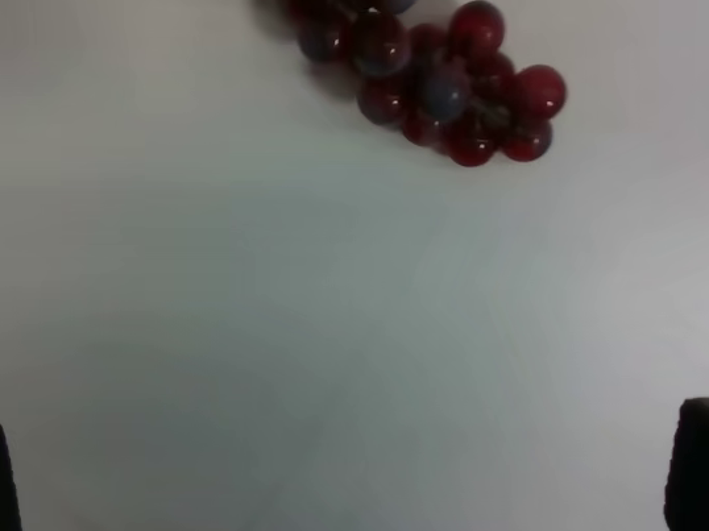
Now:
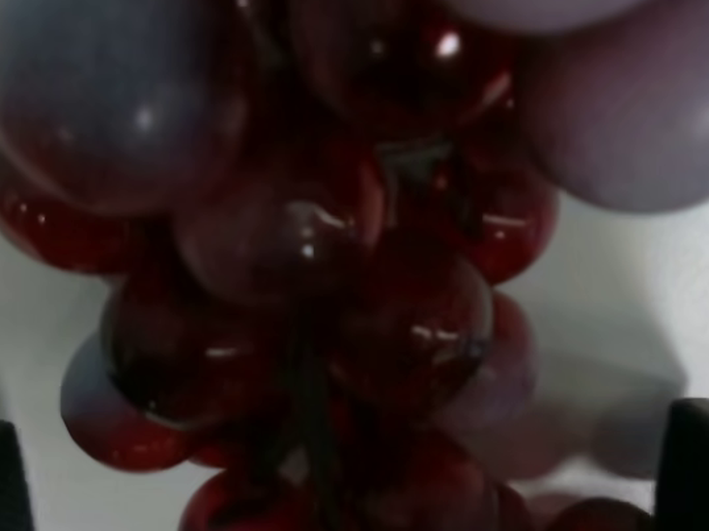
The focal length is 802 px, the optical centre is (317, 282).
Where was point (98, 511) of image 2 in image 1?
[254, 96]
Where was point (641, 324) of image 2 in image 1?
out of view
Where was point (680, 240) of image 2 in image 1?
out of view
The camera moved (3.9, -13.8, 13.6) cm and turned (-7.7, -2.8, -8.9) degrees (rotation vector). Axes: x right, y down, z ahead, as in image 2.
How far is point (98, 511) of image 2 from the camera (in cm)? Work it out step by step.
Match in image 1: (254, 96)
Lens distortion: small
With the camera's turn undone = (254, 96) rotated by (7.7, 2.8, 8.9) degrees = (331, -26)
Disparity in y = -26 - 511 = -537 px
Pixels from centre = -26 - 282 = -308 px
Depth = (focal length * move down - pixels from centre * move ahead) / disparity = (802 * (-13.8) - (-308) * 13.6) / (-537) = (-11067.6 - (-4188.8)) / (-537) = -6878.8 / (-537) = 12.8 cm
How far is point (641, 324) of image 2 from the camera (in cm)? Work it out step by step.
Match in image 1: out of view, so can't triangulate
Estimated depth ~ 11.5 cm
